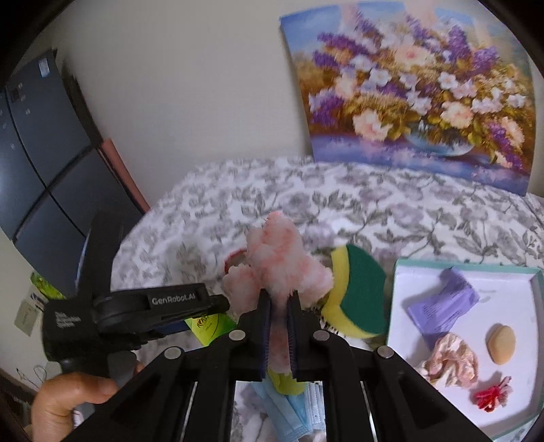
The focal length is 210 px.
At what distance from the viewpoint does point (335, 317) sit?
190 millimetres

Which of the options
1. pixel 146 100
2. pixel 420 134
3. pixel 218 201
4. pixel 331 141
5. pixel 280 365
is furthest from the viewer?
pixel 146 100

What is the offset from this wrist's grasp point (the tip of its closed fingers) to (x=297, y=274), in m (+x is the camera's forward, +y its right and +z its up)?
(-0.001, 0.013, 0.015)

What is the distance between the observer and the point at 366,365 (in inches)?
2.40

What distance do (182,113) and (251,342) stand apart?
838 mm

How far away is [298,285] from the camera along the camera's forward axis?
125 mm

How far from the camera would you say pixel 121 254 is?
1.688ft

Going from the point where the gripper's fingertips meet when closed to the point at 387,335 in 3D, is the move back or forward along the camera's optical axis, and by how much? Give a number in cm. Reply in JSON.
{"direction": "forward", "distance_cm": 6.6}

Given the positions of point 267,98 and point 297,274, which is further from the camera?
point 267,98

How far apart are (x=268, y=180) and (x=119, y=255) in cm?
50.5

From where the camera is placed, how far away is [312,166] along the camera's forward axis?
49.5 cm

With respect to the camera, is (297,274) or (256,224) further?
(256,224)

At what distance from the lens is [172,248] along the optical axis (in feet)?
1.45

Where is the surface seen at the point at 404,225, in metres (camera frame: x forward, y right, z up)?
(0.297, 0.211, 0.023)

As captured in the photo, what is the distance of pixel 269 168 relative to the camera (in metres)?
0.55

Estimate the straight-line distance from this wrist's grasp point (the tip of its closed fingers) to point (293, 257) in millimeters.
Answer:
27

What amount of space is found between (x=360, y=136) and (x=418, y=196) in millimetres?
186

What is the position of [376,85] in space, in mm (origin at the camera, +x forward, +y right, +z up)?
(305, 207, 316)

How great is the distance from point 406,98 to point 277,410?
0.55 m

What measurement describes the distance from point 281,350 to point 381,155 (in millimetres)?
456

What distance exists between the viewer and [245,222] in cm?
42.1

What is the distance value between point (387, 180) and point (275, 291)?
1.268 ft

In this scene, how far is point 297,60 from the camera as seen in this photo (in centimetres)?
33.9

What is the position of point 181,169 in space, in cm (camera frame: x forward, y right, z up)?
(89.1, -45.1, 33.4)

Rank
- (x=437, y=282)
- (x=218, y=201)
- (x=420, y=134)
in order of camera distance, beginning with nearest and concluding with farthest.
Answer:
1. (x=437, y=282)
2. (x=420, y=134)
3. (x=218, y=201)

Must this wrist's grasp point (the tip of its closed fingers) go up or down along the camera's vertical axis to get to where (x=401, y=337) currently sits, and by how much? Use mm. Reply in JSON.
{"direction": "down", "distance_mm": 78}

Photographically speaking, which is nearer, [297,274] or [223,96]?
[297,274]
